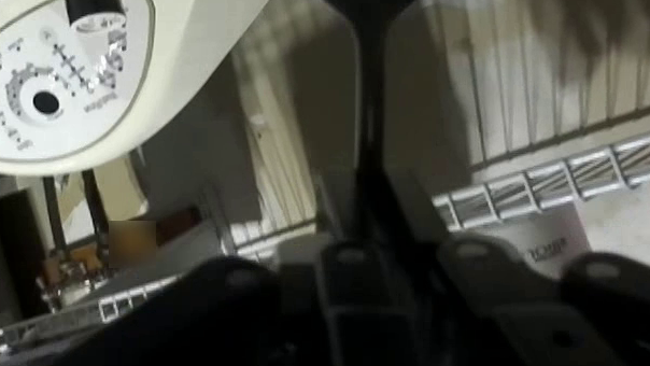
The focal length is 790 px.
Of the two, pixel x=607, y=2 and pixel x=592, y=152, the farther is pixel x=607, y=2.
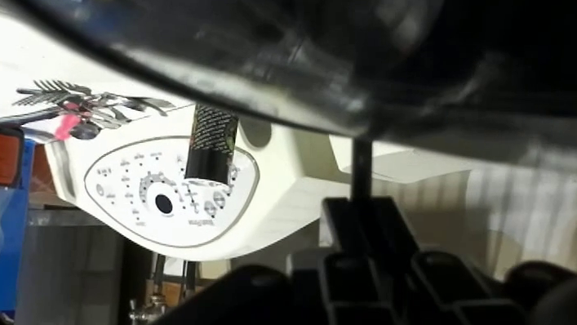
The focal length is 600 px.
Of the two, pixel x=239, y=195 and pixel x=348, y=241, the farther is pixel x=239, y=195.
